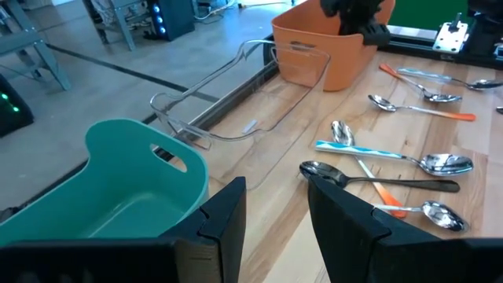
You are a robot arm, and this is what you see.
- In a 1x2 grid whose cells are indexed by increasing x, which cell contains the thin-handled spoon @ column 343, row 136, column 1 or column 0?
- Column 1.
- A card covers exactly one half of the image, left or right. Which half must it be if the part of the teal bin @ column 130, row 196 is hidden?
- Left.
